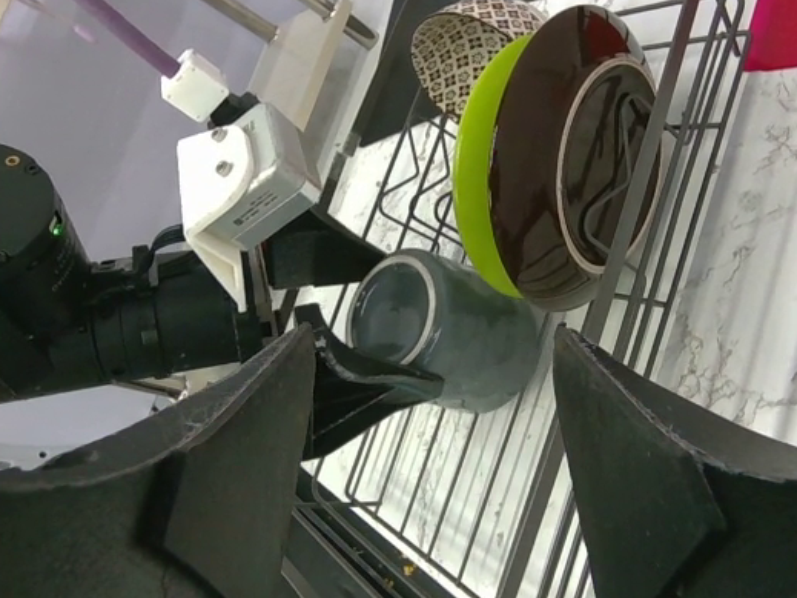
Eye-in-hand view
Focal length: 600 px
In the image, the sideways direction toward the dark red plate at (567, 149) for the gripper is right.
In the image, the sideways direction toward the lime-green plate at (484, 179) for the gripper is right.
